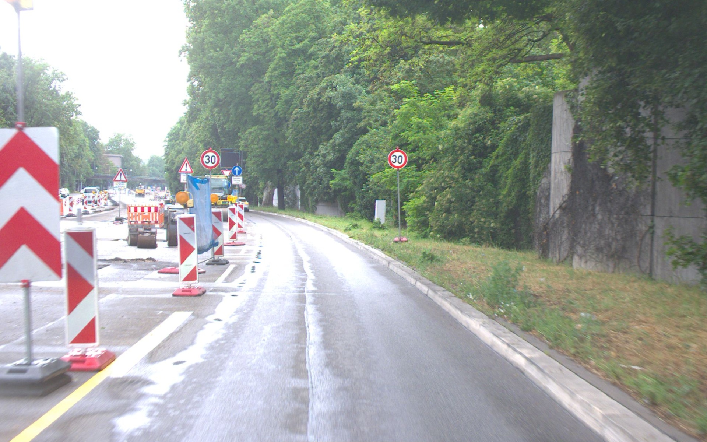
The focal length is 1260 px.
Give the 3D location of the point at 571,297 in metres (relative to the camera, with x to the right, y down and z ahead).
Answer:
(2.99, 1.10, 17.11)

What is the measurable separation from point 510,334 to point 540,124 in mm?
27354

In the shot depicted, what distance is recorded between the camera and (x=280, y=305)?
59.4 ft

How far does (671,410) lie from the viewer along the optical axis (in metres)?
8.28

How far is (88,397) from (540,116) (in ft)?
104

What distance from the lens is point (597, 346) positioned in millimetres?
11590

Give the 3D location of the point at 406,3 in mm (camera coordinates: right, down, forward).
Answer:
(1247, -4751, 28308)

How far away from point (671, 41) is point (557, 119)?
16.7 metres

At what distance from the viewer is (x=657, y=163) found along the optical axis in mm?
20433

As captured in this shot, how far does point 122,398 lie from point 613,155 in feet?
44.2

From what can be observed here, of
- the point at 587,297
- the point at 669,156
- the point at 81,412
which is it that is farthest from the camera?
the point at 669,156

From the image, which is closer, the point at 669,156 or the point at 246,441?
the point at 246,441

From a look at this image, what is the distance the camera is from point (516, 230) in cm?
3984

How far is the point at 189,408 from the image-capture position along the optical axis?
30.4 ft

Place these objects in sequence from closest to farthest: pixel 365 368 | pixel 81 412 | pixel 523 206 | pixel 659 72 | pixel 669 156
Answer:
1. pixel 81 412
2. pixel 365 368
3. pixel 659 72
4. pixel 669 156
5. pixel 523 206

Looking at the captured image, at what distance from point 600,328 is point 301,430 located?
525cm

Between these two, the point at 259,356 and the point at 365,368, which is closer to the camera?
the point at 365,368

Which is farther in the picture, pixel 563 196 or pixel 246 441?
pixel 563 196

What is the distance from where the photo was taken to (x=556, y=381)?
997 centimetres

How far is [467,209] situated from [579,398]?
32.7 metres

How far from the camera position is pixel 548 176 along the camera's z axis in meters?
36.3

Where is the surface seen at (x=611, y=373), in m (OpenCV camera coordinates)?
(2.06, 1.23, 9.99)

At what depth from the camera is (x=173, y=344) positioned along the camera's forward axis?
523 inches
